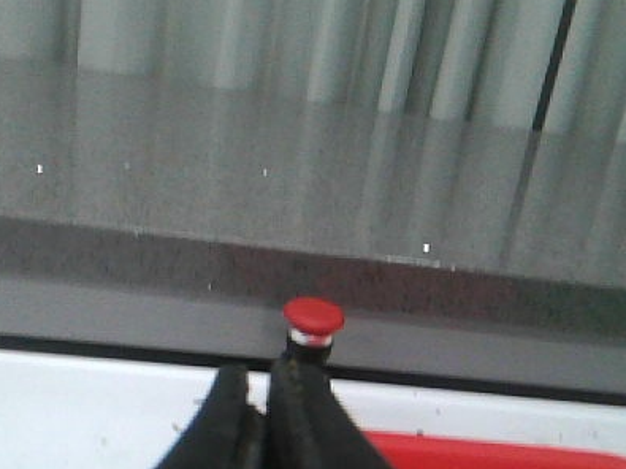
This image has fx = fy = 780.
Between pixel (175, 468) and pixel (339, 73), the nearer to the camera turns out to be pixel (175, 468).
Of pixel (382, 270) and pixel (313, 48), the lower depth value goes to pixel (382, 270).
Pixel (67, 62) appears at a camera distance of 114.8 cm.
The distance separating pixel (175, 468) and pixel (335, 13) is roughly 109.1 cm.
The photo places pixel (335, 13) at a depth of 112.2 cm.
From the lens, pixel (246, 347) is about 56.3 cm away.
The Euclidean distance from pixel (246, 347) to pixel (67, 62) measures 74.8 cm.
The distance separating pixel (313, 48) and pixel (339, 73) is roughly 5.5 cm.
